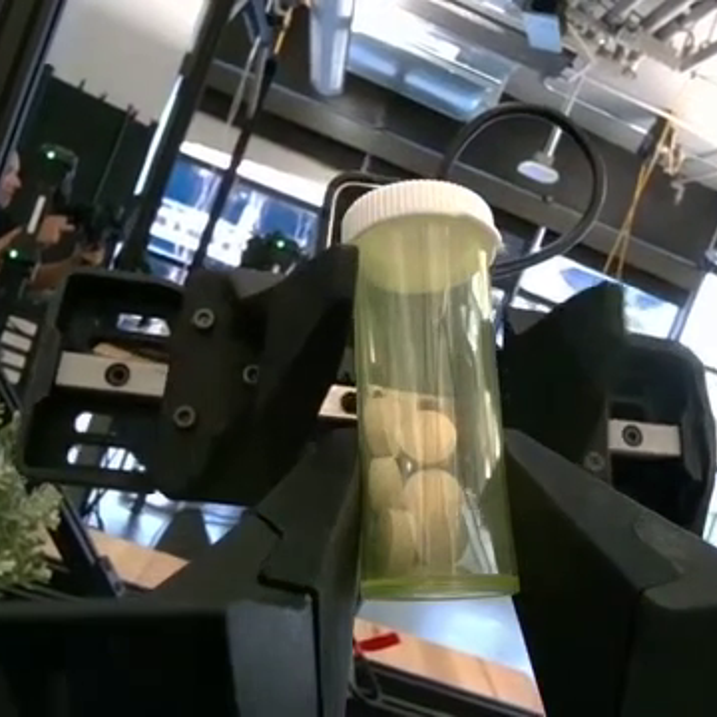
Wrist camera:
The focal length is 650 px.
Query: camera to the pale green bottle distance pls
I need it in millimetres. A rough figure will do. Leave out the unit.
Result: 91
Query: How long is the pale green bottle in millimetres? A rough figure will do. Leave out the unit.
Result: 60
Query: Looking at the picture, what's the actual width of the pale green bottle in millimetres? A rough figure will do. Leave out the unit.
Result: 20
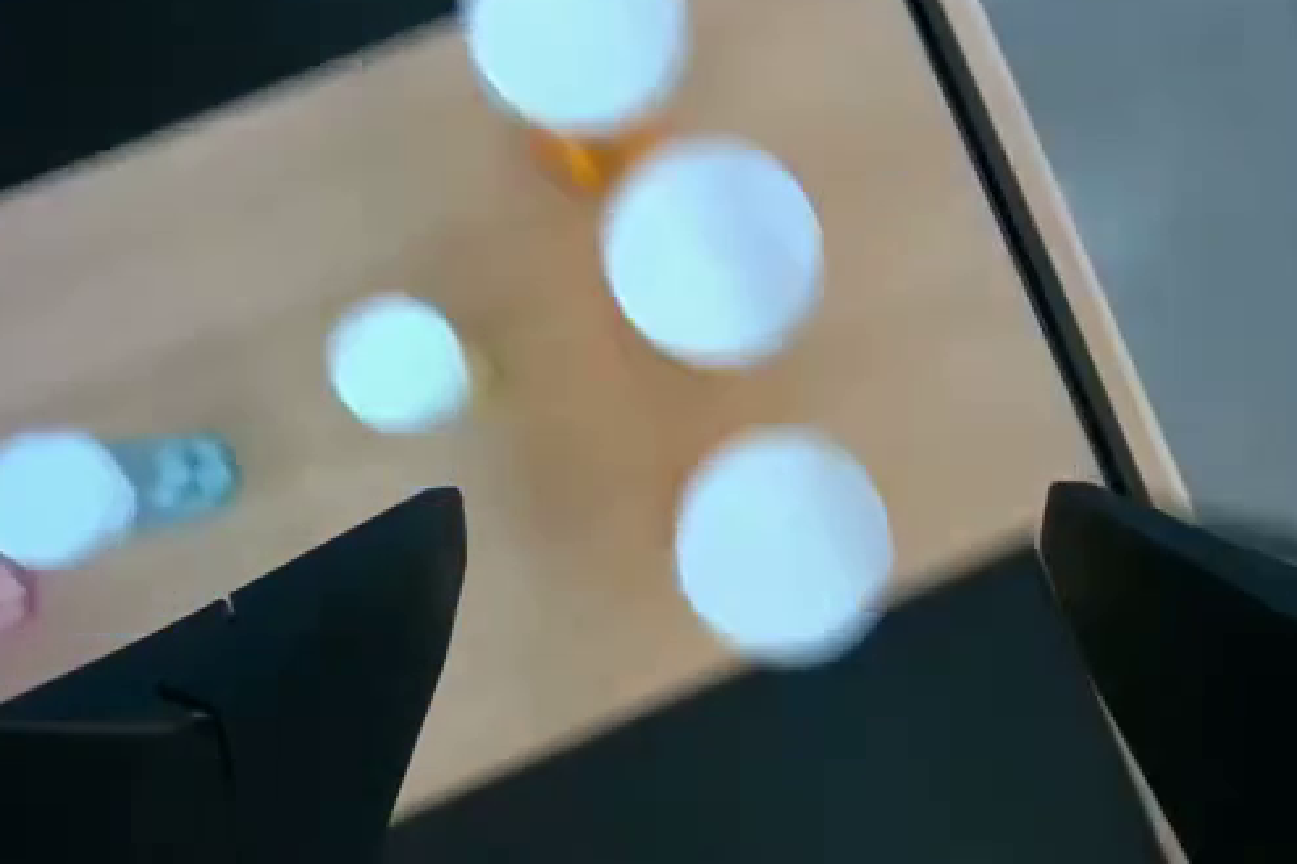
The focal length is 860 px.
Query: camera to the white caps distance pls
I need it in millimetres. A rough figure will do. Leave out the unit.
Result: 177
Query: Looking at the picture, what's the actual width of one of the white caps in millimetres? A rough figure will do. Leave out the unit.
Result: 45
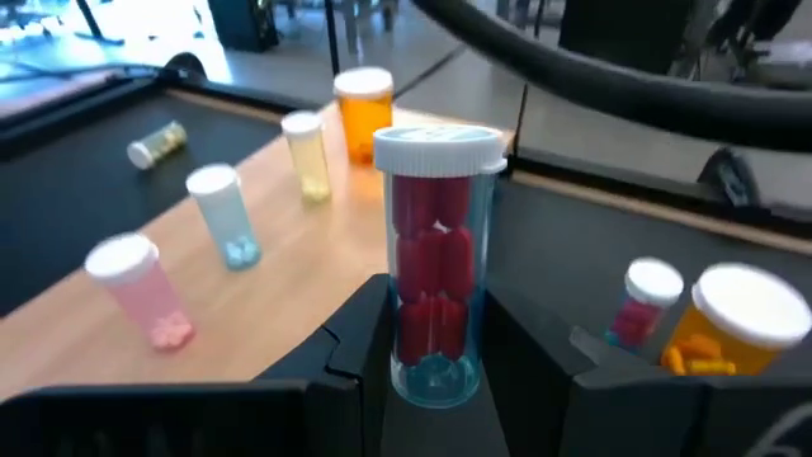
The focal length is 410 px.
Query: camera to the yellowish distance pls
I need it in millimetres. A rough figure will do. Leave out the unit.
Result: 282
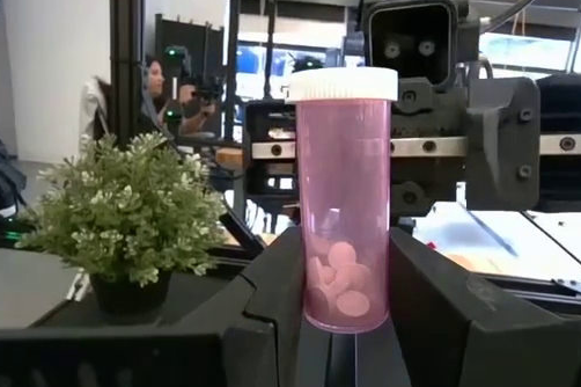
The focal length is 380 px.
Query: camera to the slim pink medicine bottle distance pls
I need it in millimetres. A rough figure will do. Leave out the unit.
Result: 88
